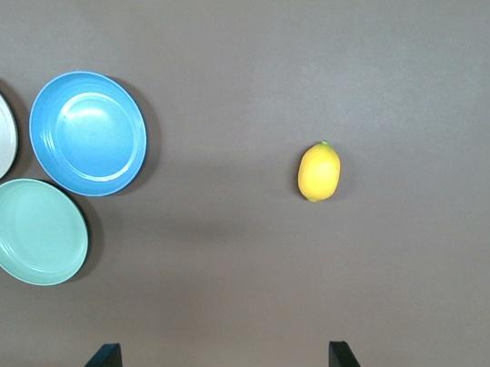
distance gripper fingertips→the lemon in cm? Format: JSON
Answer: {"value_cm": 39.3}
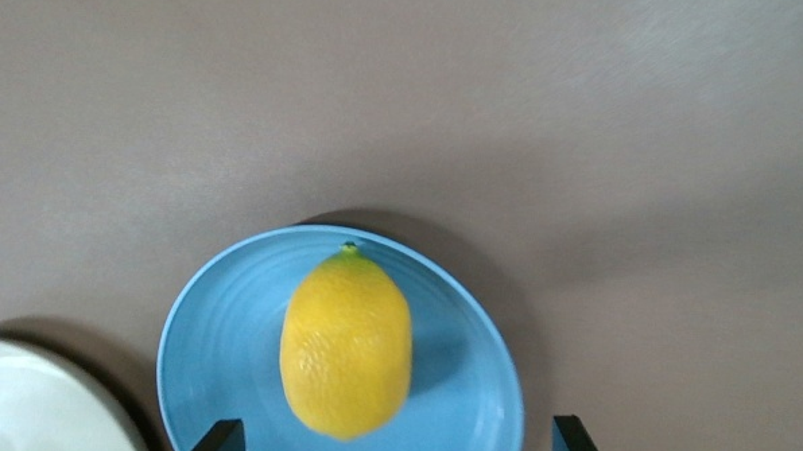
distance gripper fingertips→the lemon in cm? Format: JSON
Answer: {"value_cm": 7.6}
